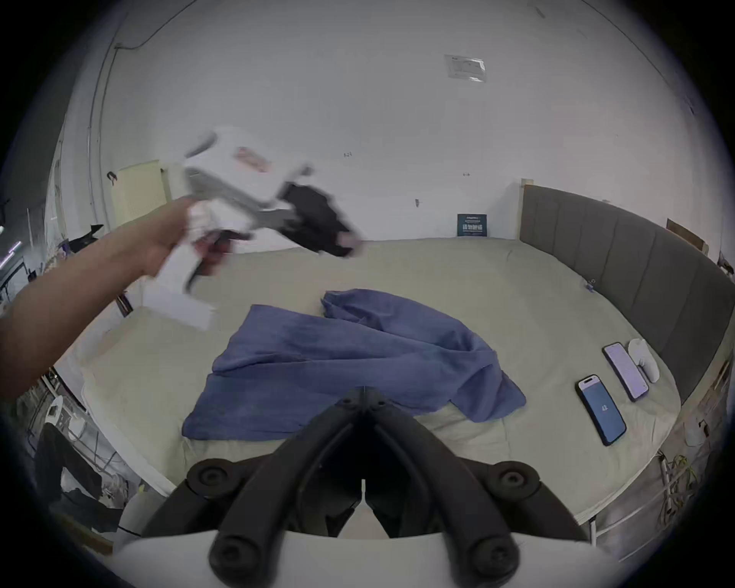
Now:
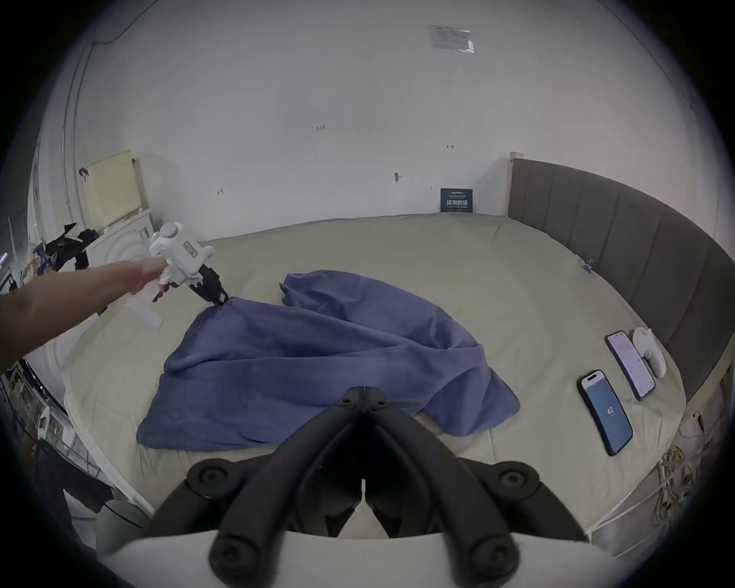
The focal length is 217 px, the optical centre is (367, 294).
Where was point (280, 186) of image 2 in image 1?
hidden
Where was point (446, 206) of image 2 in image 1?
[462, 230]
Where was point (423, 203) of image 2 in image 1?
[442, 227]
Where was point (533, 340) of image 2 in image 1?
[537, 350]
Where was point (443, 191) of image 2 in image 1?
[460, 216]
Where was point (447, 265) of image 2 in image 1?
[465, 287]
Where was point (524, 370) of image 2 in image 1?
[529, 373]
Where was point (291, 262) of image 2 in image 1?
[328, 281]
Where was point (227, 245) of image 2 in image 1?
[257, 261]
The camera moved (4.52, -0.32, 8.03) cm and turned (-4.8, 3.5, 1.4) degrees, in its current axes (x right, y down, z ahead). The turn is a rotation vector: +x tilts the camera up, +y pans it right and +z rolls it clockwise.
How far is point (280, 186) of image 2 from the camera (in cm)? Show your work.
Same point in image 1: hidden, so can't triangulate
Estimated depth ≈ 96.7 cm
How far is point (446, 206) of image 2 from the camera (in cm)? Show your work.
Same point in image 1: (462, 230)
Lens distortion: too large to triangulate
Estimated depth ≈ 101.3 cm
